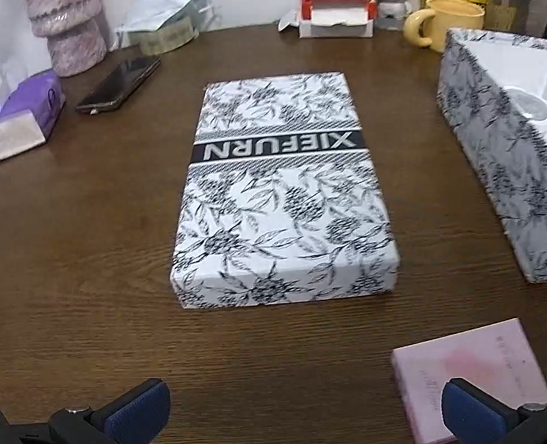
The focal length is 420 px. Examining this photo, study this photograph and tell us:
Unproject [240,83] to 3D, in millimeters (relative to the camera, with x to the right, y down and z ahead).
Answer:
(-39, -158, 462)

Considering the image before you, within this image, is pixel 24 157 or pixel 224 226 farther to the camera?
pixel 24 157

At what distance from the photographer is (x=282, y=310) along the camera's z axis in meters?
0.29

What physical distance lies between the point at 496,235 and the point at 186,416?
0.28 m

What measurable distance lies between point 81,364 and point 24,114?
0.36 m

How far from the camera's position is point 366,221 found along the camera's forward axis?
0.30 m

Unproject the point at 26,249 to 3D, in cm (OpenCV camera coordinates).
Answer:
(-24.8, 2.0, 37.1)

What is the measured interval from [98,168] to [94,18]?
39.1 centimetres

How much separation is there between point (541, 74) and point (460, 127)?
15.9 cm

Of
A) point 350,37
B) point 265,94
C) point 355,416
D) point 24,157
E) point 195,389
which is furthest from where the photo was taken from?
point 350,37

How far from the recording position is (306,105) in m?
0.41

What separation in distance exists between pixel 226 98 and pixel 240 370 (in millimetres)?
290

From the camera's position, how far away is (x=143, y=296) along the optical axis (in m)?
0.32

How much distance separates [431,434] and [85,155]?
1.505ft

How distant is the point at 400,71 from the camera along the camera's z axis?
53.7 centimetres

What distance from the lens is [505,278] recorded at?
0.29 meters

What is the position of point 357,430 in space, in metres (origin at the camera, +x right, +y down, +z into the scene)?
(0.050, 0.126, 0.229)

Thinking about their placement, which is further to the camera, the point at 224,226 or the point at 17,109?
the point at 17,109

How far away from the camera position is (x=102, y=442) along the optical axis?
2.85 inches

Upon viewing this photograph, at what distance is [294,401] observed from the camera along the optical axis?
247 mm

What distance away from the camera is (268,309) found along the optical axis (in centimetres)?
29.7

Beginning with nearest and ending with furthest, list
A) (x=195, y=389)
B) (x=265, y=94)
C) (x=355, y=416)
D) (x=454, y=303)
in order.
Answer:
(x=355, y=416), (x=195, y=389), (x=454, y=303), (x=265, y=94)

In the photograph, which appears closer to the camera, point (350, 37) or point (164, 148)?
point (164, 148)
